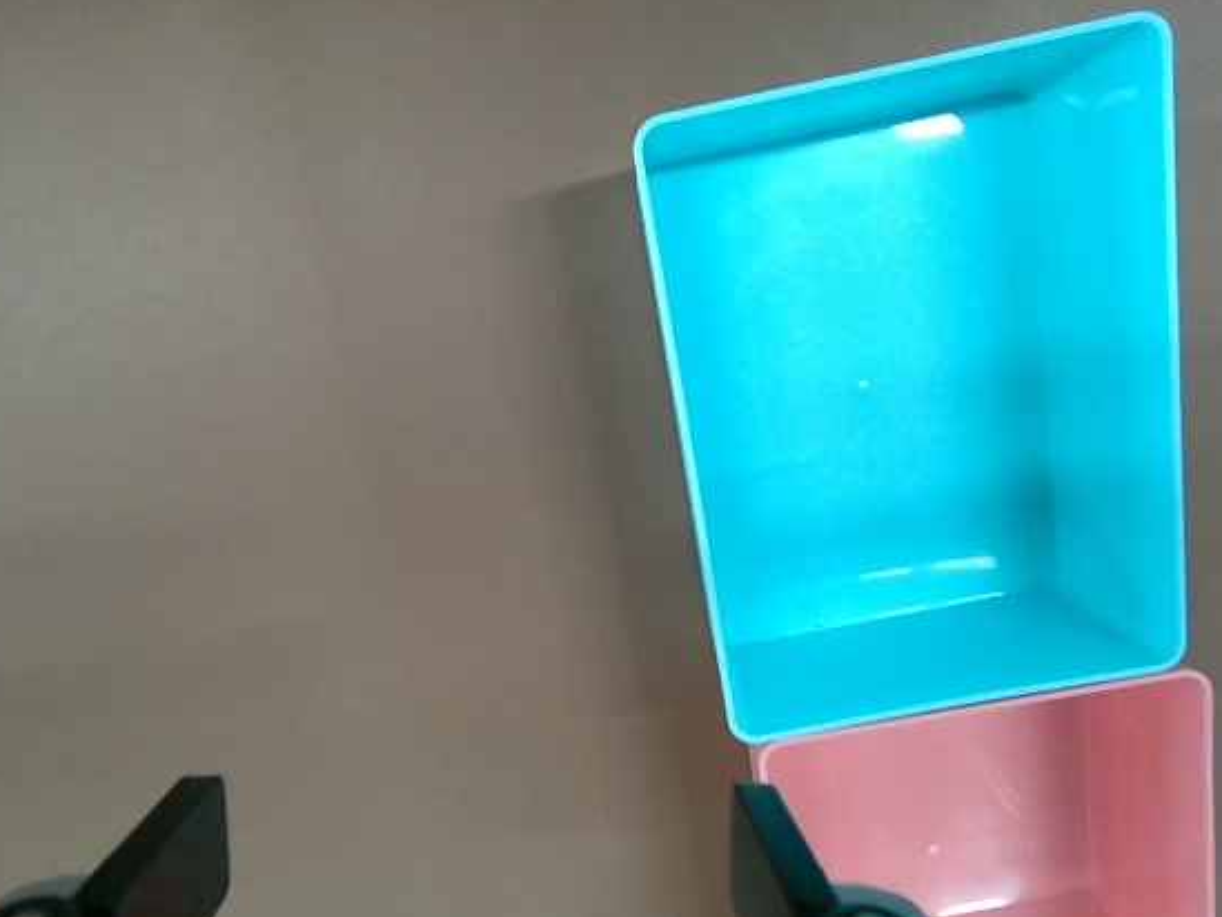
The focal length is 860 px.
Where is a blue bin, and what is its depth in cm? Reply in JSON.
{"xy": [918, 257], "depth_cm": 50.2}
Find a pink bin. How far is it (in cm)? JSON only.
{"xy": [1040, 817], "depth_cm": 58.4}
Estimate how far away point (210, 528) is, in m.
0.545
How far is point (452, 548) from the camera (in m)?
0.547
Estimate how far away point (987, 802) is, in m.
0.582
